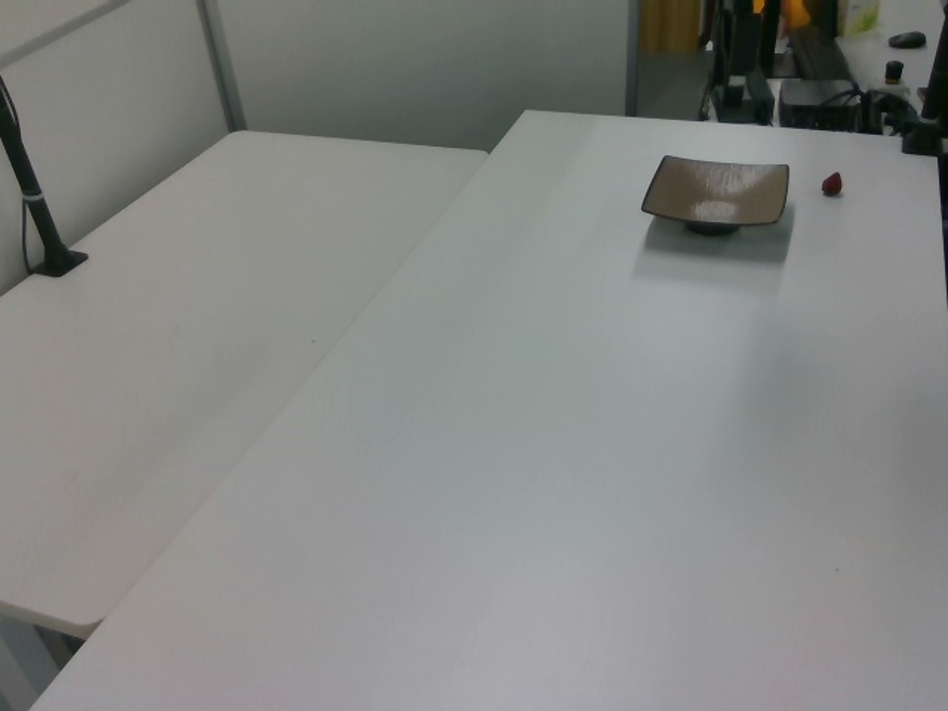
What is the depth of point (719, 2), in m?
1.07
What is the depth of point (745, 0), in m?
0.98
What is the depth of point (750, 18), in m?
0.96
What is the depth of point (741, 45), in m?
0.97
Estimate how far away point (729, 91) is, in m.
1.02
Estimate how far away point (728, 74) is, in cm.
101.4
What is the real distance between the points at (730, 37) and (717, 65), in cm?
8.6
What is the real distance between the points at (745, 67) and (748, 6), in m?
0.07
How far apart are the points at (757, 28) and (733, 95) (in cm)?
7.8
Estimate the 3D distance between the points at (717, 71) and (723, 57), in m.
0.02
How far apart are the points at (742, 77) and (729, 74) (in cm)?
1.5
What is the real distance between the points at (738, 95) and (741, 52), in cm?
4.6
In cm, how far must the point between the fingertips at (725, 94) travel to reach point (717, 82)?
4.4
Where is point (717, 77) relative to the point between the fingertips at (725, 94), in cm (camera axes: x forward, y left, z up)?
3.3, 0.0, 3.0
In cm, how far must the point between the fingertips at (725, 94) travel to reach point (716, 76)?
4.5
